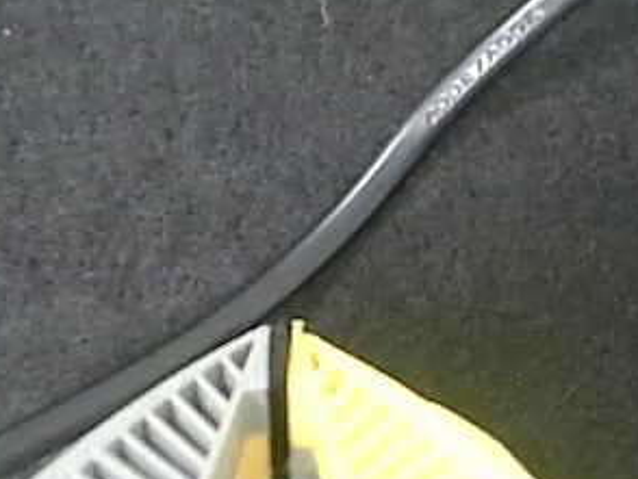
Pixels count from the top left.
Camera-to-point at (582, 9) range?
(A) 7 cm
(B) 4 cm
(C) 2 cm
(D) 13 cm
D

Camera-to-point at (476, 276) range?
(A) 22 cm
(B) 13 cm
B

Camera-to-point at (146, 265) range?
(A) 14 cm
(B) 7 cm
A

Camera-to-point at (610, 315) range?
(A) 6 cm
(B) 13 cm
B

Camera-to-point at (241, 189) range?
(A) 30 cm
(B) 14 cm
B

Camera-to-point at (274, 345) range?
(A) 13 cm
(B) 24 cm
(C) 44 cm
A

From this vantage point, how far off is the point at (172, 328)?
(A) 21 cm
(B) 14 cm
B

